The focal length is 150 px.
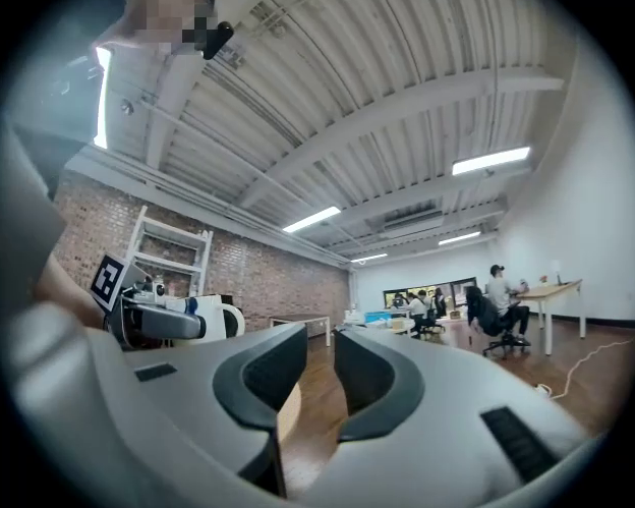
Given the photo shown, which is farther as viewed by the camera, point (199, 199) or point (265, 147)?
point (199, 199)

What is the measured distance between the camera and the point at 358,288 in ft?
17.892

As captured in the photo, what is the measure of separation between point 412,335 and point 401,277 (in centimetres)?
199.1

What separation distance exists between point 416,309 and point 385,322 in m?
2.371

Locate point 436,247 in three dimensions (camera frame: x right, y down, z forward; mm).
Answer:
(3663, -172, 4081)

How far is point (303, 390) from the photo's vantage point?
1595 mm

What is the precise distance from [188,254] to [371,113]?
3.139 meters

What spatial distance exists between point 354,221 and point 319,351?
9.380 feet

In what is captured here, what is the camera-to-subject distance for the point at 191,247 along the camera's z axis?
2.141m

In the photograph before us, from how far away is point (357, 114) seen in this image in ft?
4.144

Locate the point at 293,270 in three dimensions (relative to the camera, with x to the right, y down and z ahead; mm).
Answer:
(-636, 434, 4067)

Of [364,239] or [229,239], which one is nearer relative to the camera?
[229,239]

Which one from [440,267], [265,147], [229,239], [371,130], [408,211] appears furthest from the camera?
[440,267]

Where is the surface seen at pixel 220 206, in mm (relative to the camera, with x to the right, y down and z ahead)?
(-1671, -814, 2338)

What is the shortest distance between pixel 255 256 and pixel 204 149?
220.0 cm

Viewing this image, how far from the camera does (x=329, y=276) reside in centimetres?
546.7

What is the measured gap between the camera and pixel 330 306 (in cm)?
510.8

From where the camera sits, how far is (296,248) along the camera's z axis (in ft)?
14.152

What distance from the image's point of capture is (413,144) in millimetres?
1618

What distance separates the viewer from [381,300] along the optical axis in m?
4.937

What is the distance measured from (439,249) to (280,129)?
508.2 centimetres

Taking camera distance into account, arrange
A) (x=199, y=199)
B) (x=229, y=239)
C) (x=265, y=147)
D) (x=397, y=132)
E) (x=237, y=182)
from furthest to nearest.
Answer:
(x=229, y=239) > (x=237, y=182) > (x=199, y=199) > (x=265, y=147) > (x=397, y=132)

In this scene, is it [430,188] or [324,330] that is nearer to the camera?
[430,188]
